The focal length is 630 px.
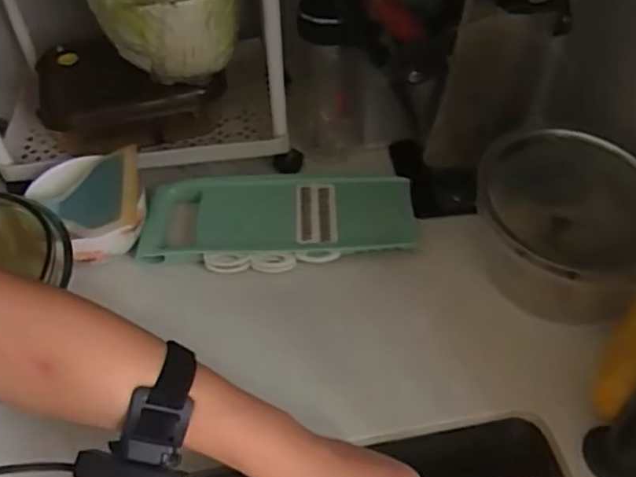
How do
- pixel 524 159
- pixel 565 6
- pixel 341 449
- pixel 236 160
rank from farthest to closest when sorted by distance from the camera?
1. pixel 236 160
2. pixel 524 159
3. pixel 565 6
4. pixel 341 449

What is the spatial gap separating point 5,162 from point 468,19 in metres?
0.461

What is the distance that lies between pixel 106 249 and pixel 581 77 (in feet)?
1.567

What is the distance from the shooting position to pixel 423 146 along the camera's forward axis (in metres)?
0.626

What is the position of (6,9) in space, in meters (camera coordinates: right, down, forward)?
(-0.342, -0.251, 0.663)

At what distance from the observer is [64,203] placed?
570 mm

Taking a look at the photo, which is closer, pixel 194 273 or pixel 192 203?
pixel 194 273

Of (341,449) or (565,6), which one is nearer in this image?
(341,449)

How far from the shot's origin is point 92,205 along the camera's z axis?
564mm

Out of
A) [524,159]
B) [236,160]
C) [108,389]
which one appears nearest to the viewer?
[108,389]

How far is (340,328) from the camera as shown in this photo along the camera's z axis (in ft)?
1.966

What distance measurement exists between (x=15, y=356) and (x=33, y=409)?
38 mm

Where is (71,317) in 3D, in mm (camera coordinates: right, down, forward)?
(-142, 45, 352)

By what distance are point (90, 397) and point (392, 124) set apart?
0.445m

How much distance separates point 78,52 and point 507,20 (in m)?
0.438

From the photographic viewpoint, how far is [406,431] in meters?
0.496

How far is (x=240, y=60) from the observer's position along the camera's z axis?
767 millimetres

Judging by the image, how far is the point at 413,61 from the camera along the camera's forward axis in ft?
1.763

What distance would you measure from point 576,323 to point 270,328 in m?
0.269

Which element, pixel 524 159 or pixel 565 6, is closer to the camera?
pixel 565 6

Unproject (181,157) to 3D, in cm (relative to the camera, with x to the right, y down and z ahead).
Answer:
(-14.1, -8.3, 63.5)

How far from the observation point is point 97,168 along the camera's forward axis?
59.6 cm

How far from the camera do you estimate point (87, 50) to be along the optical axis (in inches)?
25.95
